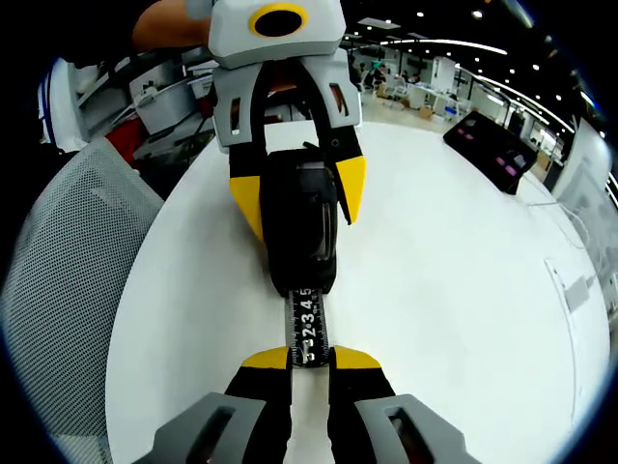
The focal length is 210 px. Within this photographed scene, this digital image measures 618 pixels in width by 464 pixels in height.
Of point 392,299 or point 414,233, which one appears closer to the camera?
point 392,299

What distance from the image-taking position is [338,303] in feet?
0.50

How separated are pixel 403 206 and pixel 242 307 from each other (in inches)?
7.88

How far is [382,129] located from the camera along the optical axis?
1.347 feet

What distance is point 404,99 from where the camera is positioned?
10.466 ft

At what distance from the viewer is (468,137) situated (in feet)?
1.08

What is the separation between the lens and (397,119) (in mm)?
2527

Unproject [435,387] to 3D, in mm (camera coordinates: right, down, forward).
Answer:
(89, 101, 100)

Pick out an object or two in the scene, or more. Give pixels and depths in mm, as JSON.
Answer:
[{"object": "blade", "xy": [307, 330], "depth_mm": 124}]

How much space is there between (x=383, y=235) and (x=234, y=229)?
15.4cm

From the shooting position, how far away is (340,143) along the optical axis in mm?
121

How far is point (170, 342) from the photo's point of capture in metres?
0.12

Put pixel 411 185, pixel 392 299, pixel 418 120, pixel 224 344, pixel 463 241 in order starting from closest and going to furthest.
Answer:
pixel 224 344
pixel 392 299
pixel 463 241
pixel 411 185
pixel 418 120

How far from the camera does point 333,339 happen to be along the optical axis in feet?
0.44

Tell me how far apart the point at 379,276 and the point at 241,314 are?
115mm

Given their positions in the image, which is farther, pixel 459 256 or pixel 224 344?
pixel 459 256

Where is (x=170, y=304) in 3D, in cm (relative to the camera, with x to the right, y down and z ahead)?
(-12.7, 5.3, 14.7)

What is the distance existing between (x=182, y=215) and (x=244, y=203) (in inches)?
6.21
